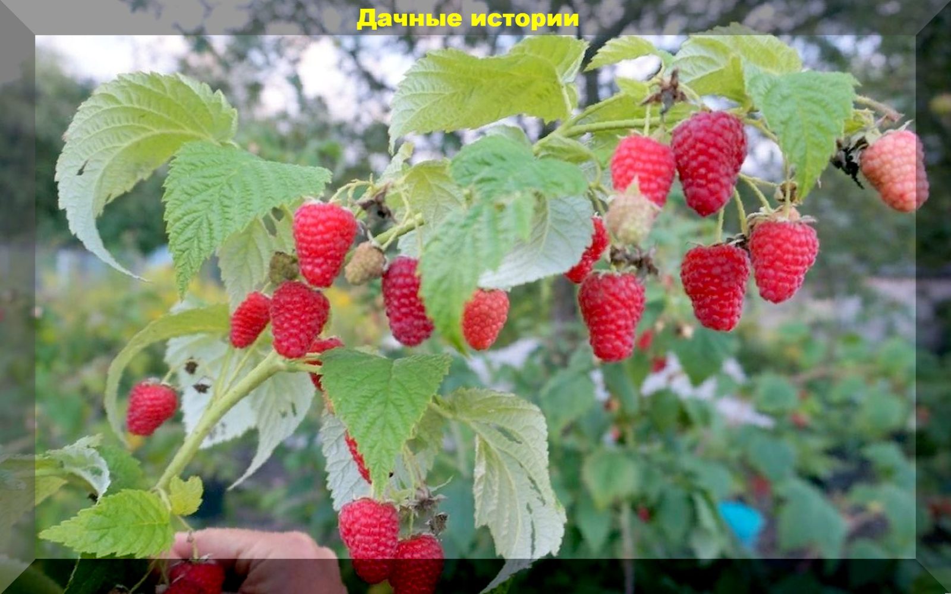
which nearer point (192, 357) vs point (382, 386): point (382, 386)
the thin green stem seen at (217, 415) depth estimate (mm): 310
closer to camera (point (460, 274) vs the light green young leaf seen at (131, 143)): point (460, 274)
